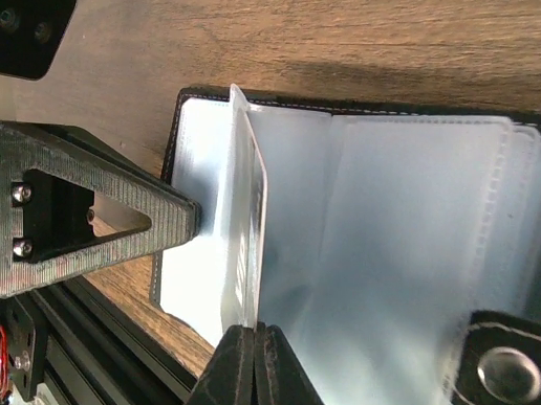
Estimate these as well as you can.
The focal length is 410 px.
From this vantage point, how far off is pixel x=414, y=174? Answer in a sentence. The estimated depth of pixel x=414, y=174 from the camera is 0.105 m.
Tell me the distance from the camera to pixel x=98, y=142. Answer in a sentence. Pixel x=98, y=142 is at a depth of 0.174 m.
How distant is pixel x=9, y=246 from pixel x=98, y=142? Answer in a sentence. From pixel x=98, y=142 to pixel x=9, y=246 it is 0.056 m.
does the camera sit more than 0.07 m from pixel x=392, y=156 yes
Determine whether pixel x=9, y=246 is positioned farther from the camera than pixel x=441, y=89. yes
closer one? pixel x=346, y=117 / pixel x=134, y=7
Answer in a sentence. Looking at pixel x=346, y=117 and pixel x=134, y=7, what sits nearer the lens is pixel x=346, y=117.
Estimate, in the real 3D scene, the distance from pixel x=441, y=89 to pixel x=134, y=7. Answer in a sentence. The vector from pixel x=441, y=89 to pixel x=134, y=7 has a length of 0.177 m.
